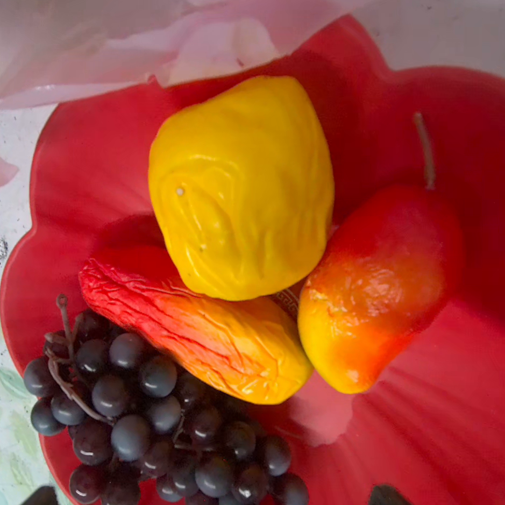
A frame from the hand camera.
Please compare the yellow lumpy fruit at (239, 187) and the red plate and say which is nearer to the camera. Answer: the yellow lumpy fruit
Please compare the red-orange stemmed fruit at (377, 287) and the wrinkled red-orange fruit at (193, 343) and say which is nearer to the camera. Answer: the red-orange stemmed fruit
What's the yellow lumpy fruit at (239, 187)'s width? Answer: about 2.5 inches
